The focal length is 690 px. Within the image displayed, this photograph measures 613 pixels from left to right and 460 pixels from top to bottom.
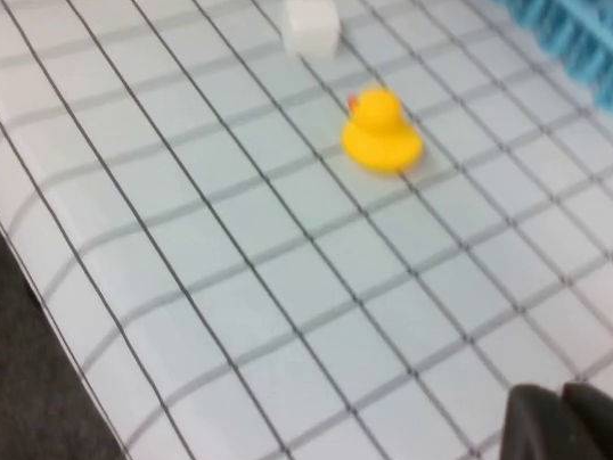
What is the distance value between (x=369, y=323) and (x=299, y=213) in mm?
77

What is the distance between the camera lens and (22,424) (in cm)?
108.1

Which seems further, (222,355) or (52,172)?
(52,172)

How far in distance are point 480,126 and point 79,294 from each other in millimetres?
280

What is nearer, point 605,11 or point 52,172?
point 52,172

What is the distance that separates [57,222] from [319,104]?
0.183 m

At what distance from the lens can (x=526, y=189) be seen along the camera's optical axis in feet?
1.453

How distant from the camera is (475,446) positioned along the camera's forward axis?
13.31 inches

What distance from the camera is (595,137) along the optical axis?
484mm

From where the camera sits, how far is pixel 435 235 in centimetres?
40.8

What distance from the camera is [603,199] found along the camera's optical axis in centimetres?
45.2

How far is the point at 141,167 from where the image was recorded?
1.286 feet

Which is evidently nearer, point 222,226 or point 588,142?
point 222,226

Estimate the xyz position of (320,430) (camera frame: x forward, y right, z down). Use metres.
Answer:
(0.326, 0.007, 0.096)

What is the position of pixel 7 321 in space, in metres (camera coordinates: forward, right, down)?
(1.171, -0.516, 0.159)

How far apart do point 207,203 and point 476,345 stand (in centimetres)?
16.6

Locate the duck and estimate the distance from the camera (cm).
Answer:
(381, 133), 41.2 cm

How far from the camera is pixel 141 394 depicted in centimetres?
31.9
